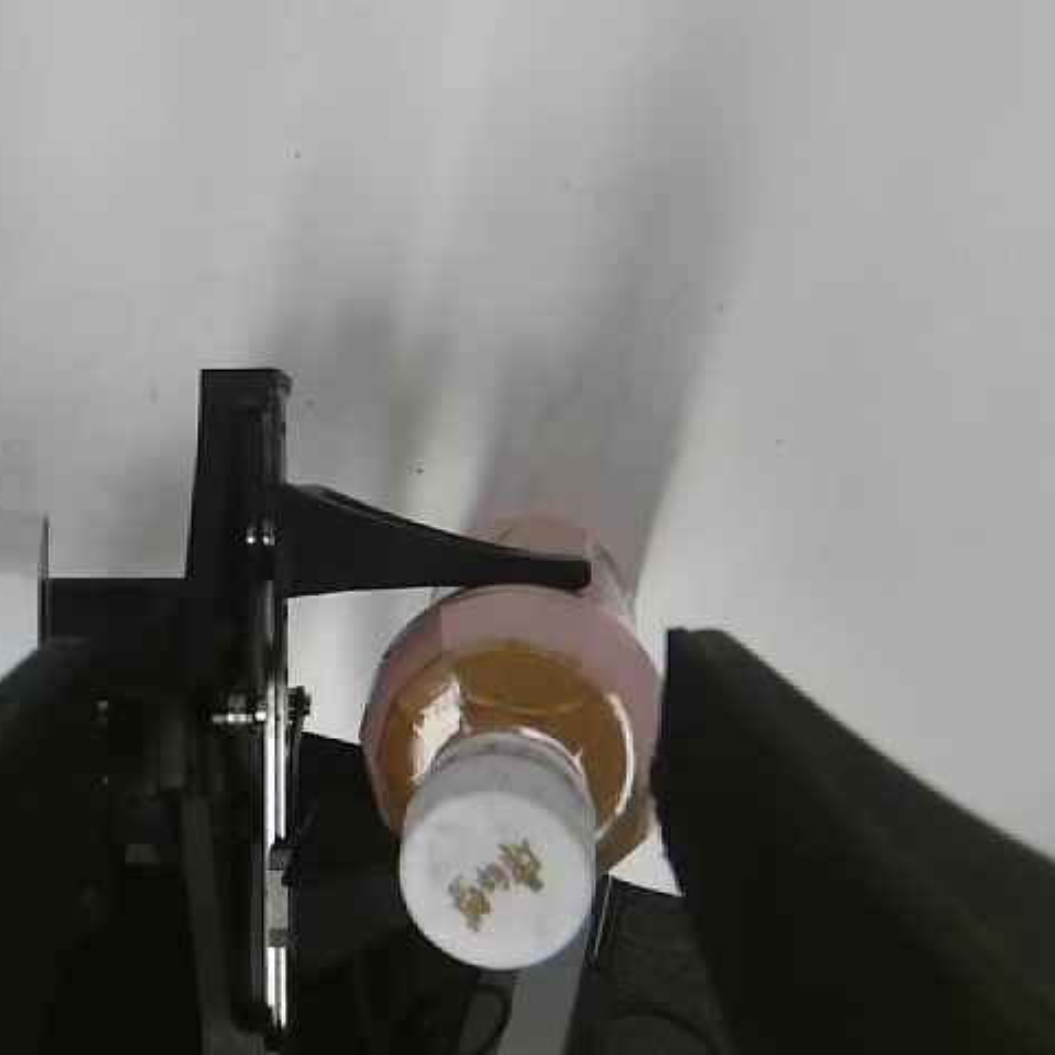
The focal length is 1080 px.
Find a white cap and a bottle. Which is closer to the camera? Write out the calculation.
White cap: pixel (500, 825), depth ~ 16.1 cm
Bottle: pixel (508, 730), depth ~ 18.5 cm
Compare the depths: 16.1 < 18.5
Closer to the camera: white cap
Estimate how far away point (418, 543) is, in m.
0.241
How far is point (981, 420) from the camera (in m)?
0.351
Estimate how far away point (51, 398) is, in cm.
40.6
